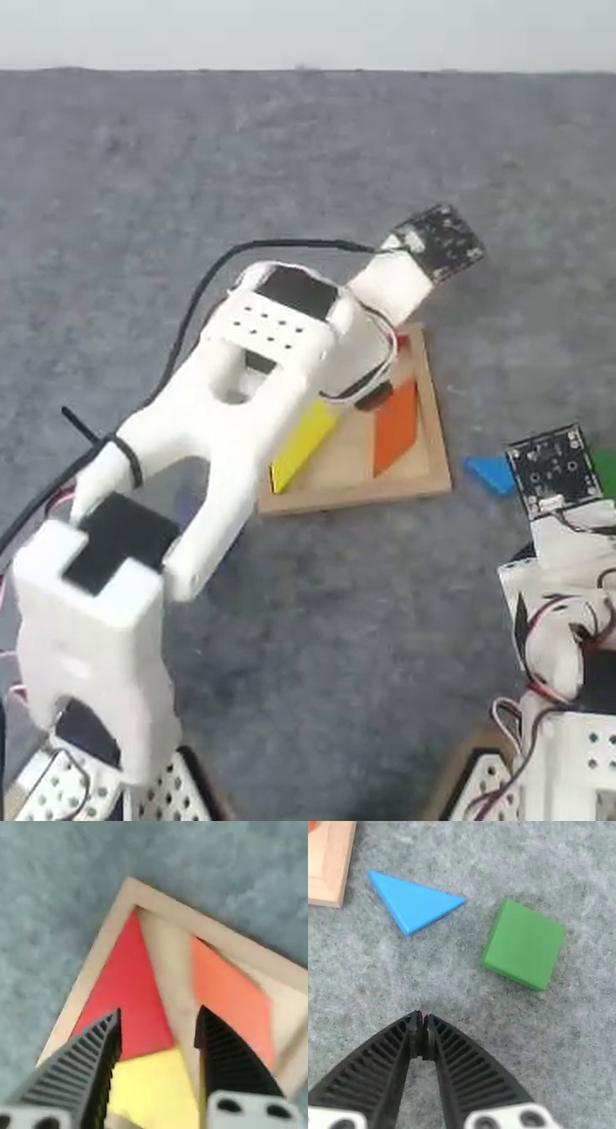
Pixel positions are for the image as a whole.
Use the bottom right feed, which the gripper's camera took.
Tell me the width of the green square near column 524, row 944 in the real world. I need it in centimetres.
Somewhere near 3.6 cm.

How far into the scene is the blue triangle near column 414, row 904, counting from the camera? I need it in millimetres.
Somewhere near 135 mm.

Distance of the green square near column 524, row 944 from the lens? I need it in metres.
Roughly 0.143 m from the viewpoint.

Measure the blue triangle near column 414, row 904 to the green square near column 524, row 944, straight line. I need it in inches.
2.2 in or so.

